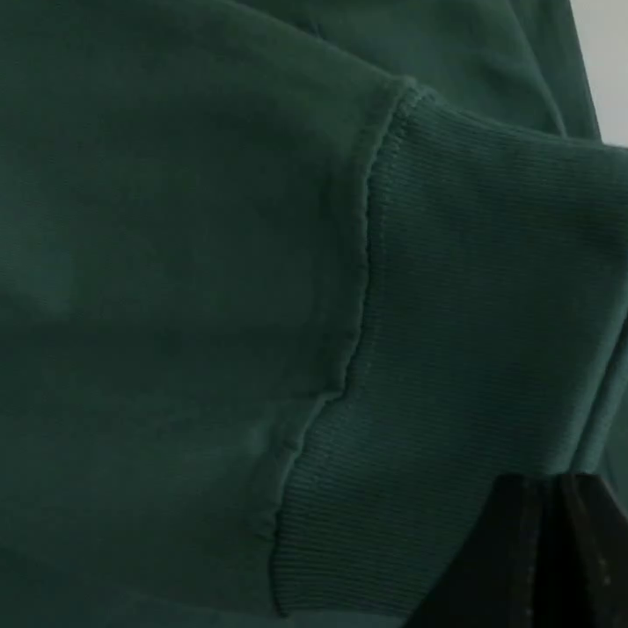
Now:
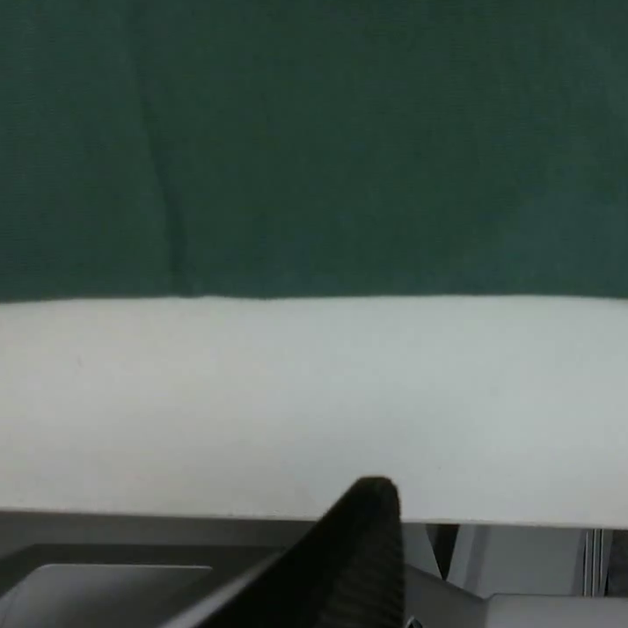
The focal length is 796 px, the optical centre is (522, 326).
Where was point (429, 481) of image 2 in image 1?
out of view
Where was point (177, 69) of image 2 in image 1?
out of view
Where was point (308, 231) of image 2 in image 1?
out of view
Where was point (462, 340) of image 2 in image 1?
out of view
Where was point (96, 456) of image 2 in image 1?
out of view
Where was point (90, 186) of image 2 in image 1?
out of view
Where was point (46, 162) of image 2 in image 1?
out of view
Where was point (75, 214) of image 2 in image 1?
out of view
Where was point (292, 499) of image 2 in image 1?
out of view
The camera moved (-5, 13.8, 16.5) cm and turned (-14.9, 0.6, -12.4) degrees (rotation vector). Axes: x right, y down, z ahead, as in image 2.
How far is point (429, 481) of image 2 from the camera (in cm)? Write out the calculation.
In image 1: out of view, so can't triangulate
Depth ≈ 20.8 cm
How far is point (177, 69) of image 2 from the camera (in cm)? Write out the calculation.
In image 1: out of view, so can't triangulate
Depth ≈ 17.3 cm
